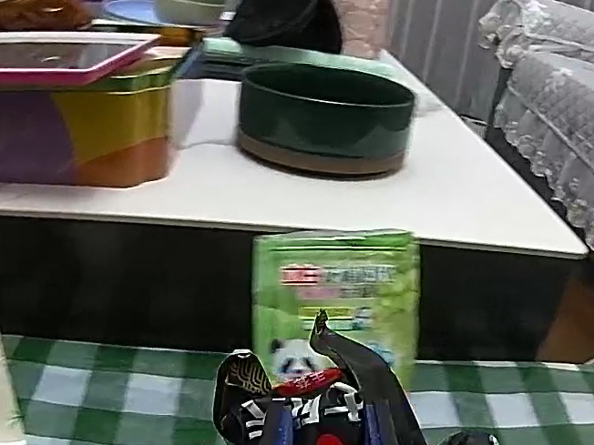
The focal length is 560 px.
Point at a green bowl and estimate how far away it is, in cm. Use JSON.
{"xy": [322, 120], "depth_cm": 38.0}
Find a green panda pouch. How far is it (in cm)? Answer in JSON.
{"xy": [363, 280], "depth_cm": 33.3}
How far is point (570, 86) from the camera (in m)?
1.26
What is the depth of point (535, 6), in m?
1.52
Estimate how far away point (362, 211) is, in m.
0.36
